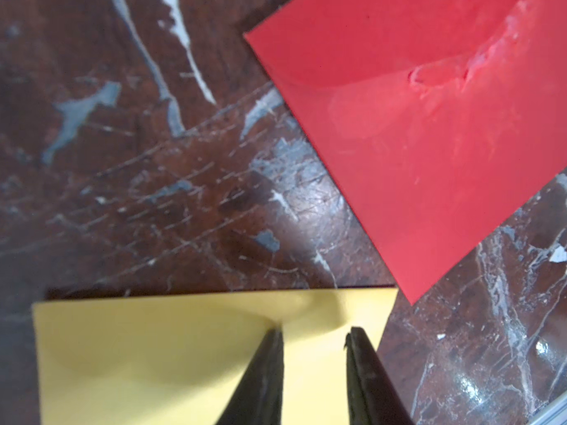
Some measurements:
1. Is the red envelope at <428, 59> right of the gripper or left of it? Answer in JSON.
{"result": "right"}
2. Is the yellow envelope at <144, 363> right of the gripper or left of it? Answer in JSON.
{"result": "left"}
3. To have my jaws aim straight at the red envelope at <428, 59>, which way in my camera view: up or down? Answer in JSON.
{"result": "up"}
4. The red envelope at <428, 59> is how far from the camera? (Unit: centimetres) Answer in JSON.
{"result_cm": 7.8}
